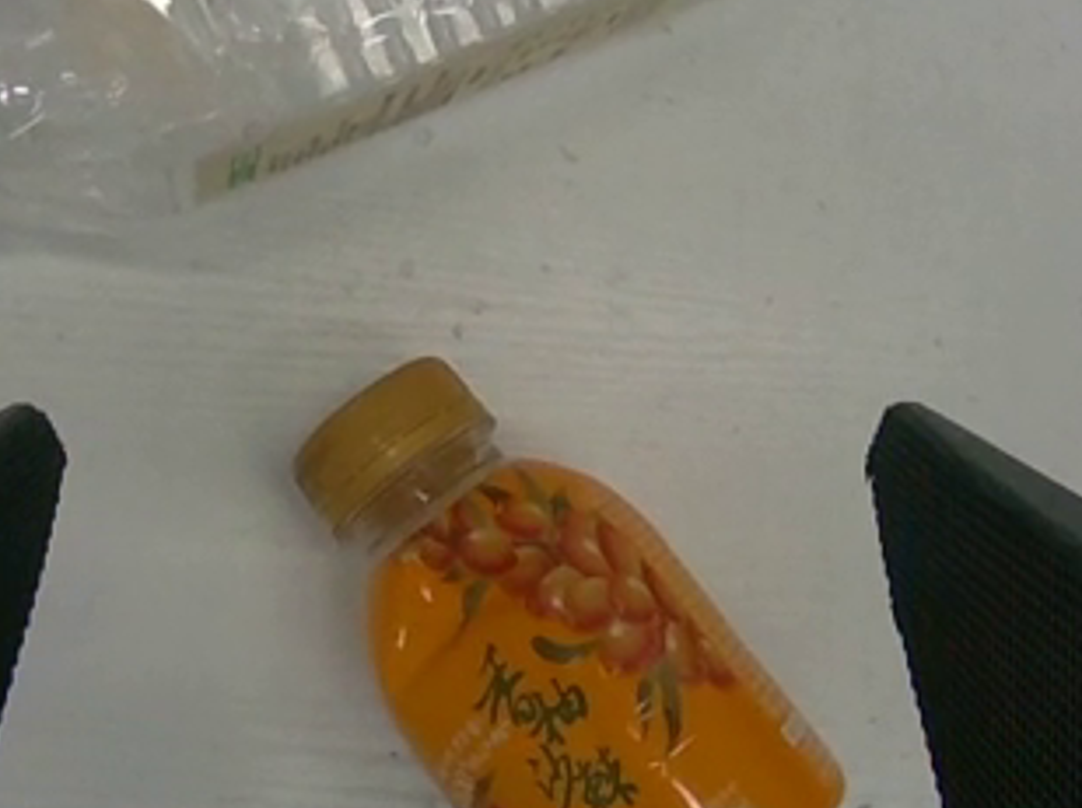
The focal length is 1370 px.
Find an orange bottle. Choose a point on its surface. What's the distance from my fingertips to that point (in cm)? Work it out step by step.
Where the fingertips would meet: at (447, 509), depth ≈ 14.8 cm
Orange bottle: at (565, 683), depth ≈ 23.9 cm
Ahead = object depth - fingertip depth = 23.9 - 14.8 = 9.1 cm
Right of the fingertips ≈ 1.6 cm
Down from the fingertips ≈ 4.6 cm
Total distance = sqrt(ahead^2 + right^2 + down^2) = sqrt(9.1^2 + 1.6^2 + 4.6^2) = 10.3 cm
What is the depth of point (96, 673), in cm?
28.2
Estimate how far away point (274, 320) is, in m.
0.299
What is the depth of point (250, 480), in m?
0.294
